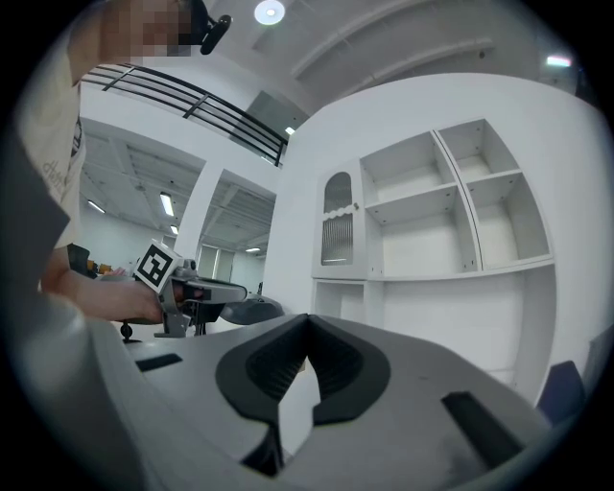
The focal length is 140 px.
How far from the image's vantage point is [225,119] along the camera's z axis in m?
1.68

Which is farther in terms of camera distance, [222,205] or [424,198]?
[222,205]

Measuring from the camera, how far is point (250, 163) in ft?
5.73

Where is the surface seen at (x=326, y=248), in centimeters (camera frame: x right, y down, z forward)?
(9.9, 4.4, 73.3)

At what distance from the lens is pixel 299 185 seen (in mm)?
1582

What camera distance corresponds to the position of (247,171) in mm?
1707

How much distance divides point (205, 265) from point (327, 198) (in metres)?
6.39

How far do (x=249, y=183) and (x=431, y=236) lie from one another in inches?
77.25

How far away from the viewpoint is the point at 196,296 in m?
0.19

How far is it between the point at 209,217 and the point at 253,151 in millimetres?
2229

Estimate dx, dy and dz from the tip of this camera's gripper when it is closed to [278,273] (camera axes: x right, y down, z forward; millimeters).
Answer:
(-289, 293, 1338)

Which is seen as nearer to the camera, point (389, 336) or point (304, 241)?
point (389, 336)

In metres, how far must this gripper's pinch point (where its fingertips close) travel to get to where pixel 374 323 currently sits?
0.64

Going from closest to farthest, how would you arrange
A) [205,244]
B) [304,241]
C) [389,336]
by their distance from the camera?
[389,336] → [304,241] → [205,244]

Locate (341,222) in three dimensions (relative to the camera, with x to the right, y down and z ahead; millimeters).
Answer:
(169, -92, 708)

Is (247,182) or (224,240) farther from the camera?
(224,240)

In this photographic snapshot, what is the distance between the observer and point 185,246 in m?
1.13

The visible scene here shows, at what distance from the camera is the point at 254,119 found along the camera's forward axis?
2.03m

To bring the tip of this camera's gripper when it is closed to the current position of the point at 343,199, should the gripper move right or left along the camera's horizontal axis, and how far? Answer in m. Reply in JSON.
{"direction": "right", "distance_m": 0.199}

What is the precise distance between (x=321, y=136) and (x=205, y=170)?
1425 millimetres

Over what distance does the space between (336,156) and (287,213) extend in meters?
0.80

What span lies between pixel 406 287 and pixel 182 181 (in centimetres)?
333.7

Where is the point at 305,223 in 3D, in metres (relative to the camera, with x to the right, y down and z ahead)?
(-0.017, -0.152, 1.328)

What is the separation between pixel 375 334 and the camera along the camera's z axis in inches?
2.73

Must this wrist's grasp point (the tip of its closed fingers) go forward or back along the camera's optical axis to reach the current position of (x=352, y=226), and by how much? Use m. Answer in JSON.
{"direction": "forward", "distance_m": 0.546}

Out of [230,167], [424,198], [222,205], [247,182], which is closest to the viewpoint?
[424,198]

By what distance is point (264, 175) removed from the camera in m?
1.89
